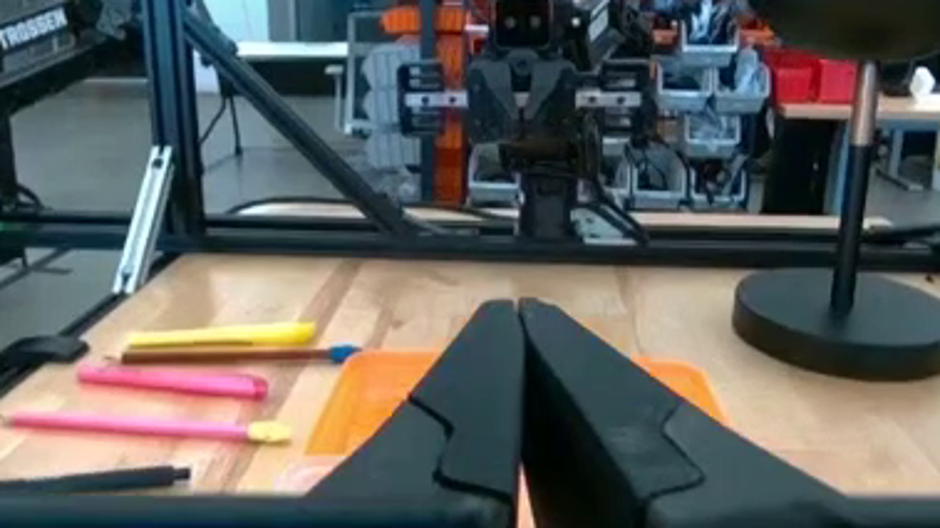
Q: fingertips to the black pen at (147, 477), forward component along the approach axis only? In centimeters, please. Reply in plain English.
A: The remaining forward travel before the fingers are even with the black pen at (147, 477) is 24.8 centimeters.
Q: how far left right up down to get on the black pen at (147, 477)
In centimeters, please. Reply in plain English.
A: Relative to where the gripper currently aims, the black pen at (147, 477) lies 16.4 centimeters left and 23.6 centimeters down.
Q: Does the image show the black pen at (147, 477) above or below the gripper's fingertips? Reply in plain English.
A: In the image, the black pen at (147, 477) is below the gripper's fingertips.
